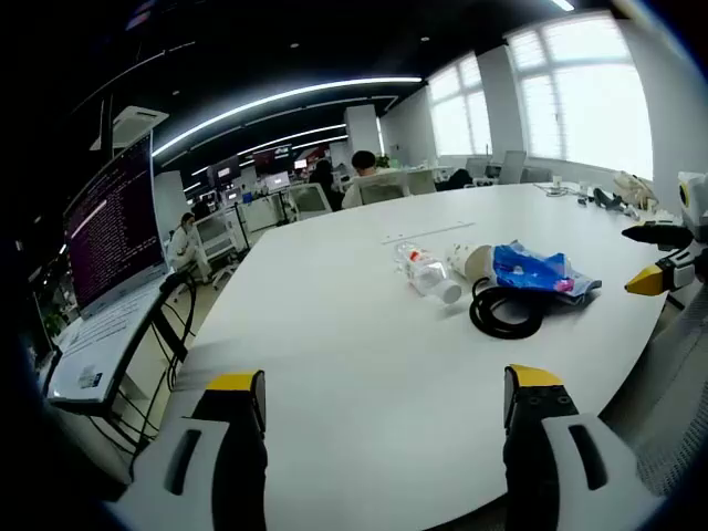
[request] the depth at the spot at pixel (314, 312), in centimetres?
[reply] 38.1 centimetres
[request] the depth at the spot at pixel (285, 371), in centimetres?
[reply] 26.8 centimetres
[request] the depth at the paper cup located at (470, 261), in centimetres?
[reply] 35.0 centimetres
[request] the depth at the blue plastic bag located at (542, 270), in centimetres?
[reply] 29.1 centimetres
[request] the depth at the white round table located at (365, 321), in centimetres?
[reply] 34.1 centimetres
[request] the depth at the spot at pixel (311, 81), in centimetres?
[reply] 293.2 centimetres
